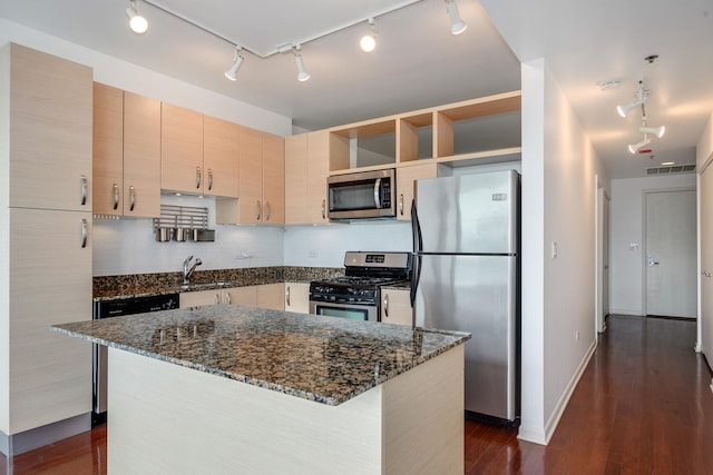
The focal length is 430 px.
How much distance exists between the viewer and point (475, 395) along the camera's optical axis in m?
2.96

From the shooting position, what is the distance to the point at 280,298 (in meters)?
4.28

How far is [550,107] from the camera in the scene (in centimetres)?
294

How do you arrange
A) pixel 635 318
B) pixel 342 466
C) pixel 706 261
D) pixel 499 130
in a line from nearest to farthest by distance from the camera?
pixel 342 466 < pixel 706 261 < pixel 499 130 < pixel 635 318

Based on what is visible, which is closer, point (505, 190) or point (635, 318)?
point (505, 190)

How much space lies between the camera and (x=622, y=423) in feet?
9.83

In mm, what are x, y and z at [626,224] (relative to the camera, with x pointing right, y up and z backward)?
(4722, 234, -7543)

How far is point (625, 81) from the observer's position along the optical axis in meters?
3.10

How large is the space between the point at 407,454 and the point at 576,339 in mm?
3239

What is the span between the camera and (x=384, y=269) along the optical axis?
427 cm

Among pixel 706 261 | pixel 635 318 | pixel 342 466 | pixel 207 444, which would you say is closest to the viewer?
pixel 342 466

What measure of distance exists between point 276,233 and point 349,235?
87 cm

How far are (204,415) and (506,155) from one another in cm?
270

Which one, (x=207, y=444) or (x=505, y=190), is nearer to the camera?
(x=207, y=444)

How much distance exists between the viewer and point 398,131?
3.80m

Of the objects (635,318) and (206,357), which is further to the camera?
(635,318)

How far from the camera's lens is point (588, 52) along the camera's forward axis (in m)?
2.64

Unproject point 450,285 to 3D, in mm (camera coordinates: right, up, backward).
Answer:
(669, -340, -3066)

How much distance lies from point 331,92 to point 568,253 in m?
2.51

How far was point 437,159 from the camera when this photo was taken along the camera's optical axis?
11.6 ft

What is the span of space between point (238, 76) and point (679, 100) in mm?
3630

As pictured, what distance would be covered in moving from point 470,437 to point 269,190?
9.35ft

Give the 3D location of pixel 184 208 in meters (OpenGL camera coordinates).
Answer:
(-1.54, 0.26, -3.86)
